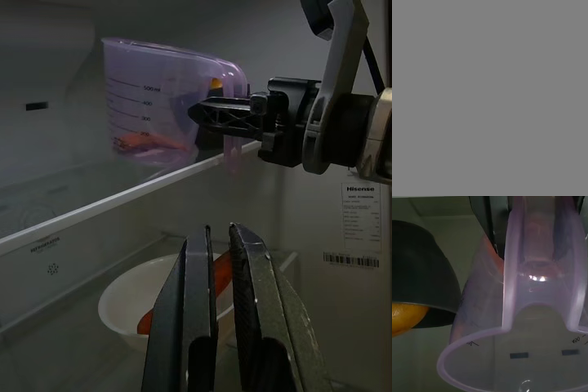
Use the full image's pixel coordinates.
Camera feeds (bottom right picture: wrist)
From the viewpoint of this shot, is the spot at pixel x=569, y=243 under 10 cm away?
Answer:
Yes
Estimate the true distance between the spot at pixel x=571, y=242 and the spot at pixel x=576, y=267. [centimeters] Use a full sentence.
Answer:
The real-world distance between the spot at pixel x=571, y=242 and the spot at pixel x=576, y=267 is approximately 0.8 cm.
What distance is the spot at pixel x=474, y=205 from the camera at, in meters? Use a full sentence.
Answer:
From the lens, the spot at pixel x=474, y=205 is about 0.067 m away.
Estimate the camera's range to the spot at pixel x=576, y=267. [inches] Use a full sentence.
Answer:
From the viewpoint of this photo, the spot at pixel x=576, y=267 is 2.4 in away.
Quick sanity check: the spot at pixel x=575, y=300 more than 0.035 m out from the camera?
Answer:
Yes
